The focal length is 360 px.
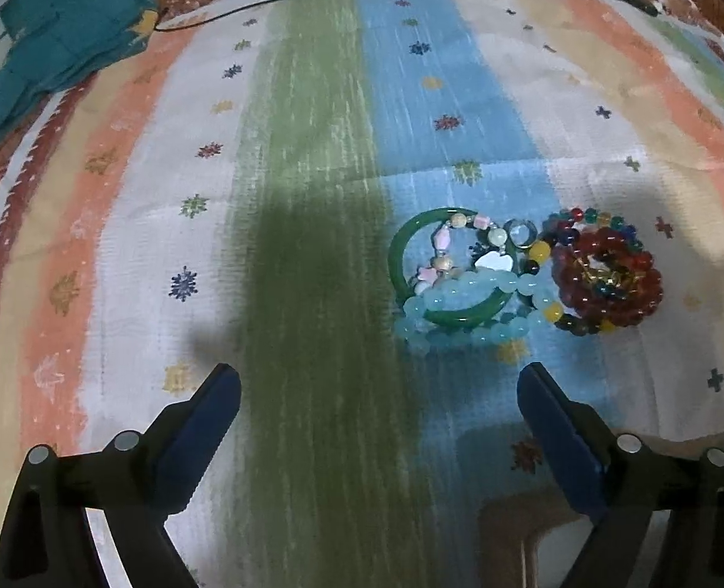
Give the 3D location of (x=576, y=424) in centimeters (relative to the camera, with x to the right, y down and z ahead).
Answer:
(5.2, 3.3, 7.3)

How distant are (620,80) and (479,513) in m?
0.409

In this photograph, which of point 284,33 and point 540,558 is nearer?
point 540,558

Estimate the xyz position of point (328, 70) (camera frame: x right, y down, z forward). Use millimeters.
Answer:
(-32, -202, 281)

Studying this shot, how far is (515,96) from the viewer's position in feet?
0.816

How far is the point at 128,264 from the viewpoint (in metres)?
0.217

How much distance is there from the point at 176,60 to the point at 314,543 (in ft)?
1.587

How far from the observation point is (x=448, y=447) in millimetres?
162

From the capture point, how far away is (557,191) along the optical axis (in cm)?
21.0

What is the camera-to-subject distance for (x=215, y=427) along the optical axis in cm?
9.5

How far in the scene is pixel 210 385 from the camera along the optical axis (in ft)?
0.321

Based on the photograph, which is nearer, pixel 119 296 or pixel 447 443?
pixel 447 443

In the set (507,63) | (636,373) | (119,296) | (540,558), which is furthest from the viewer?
(507,63)

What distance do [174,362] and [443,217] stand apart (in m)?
0.182

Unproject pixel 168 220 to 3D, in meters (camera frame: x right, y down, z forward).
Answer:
(-0.138, -0.050, 0.227)

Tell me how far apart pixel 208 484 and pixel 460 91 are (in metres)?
0.327

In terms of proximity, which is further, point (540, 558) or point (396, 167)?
point (396, 167)

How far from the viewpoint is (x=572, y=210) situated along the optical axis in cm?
19.4

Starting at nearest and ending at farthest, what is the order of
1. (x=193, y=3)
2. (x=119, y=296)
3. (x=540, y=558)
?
(x=540, y=558) → (x=119, y=296) → (x=193, y=3)

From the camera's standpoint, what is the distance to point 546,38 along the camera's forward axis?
29.0 cm

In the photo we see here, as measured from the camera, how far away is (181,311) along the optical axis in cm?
20.0

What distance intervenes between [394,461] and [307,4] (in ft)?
1.617

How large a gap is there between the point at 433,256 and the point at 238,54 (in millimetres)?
311
